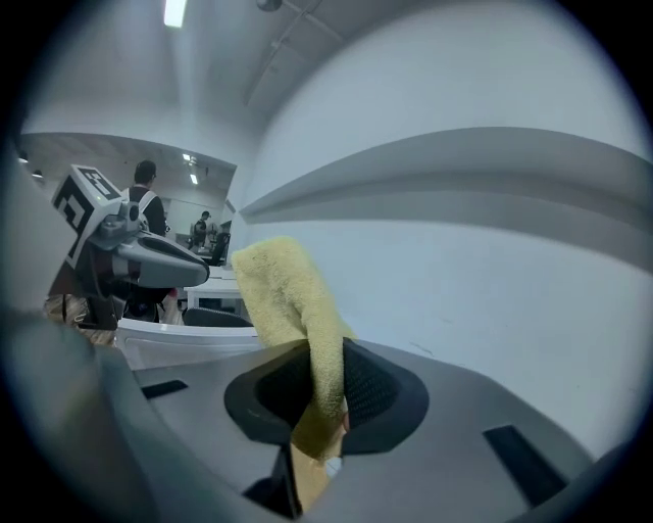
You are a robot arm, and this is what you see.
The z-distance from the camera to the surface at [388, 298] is 450 mm.
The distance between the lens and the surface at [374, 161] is 421 mm.
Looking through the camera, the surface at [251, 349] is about 284 mm away.
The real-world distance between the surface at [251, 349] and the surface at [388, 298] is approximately 393 mm.
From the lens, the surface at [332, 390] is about 78 mm away.
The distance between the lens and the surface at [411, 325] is 386 mm.
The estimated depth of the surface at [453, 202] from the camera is 332 mm.
